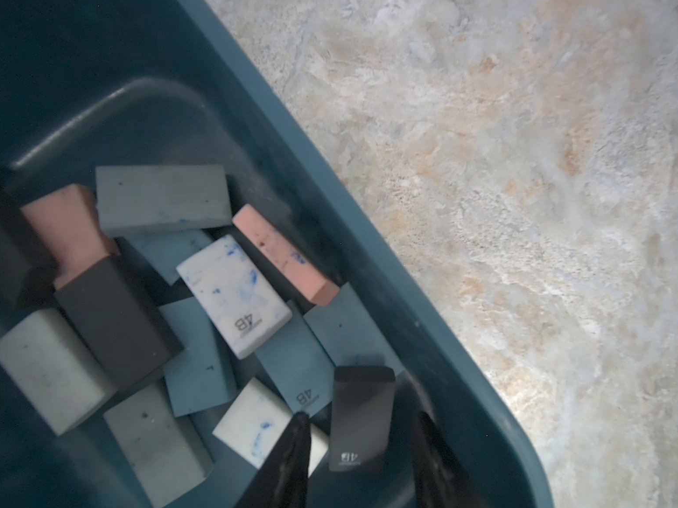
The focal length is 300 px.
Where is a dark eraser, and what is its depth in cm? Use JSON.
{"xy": [113, 313], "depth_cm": 11.1}
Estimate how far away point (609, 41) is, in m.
0.15
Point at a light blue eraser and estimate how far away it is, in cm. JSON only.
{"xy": [294, 358], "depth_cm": 12.5}
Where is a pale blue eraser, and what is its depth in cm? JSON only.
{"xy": [346, 331], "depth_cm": 12.8}
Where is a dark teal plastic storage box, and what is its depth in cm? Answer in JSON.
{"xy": [89, 80], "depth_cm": 12.1}
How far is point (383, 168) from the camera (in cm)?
14.5
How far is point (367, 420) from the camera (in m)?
0.12
